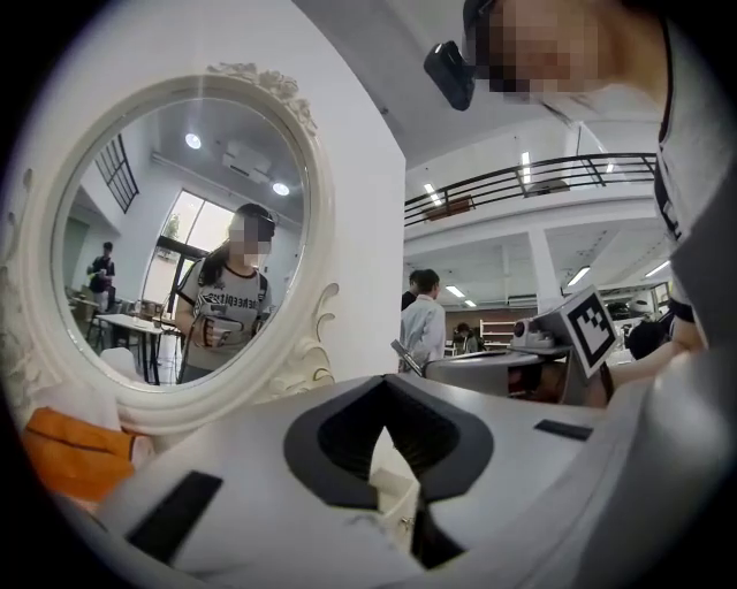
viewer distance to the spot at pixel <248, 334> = 23.1 centimeters
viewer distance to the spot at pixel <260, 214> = 27.4 centimeters
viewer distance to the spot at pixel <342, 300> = 39.8 centimeters
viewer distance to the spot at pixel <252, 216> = 26.5 centimeters
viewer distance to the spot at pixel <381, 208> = 56.3 centimeters
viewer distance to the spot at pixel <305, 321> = 29.1 centimeters
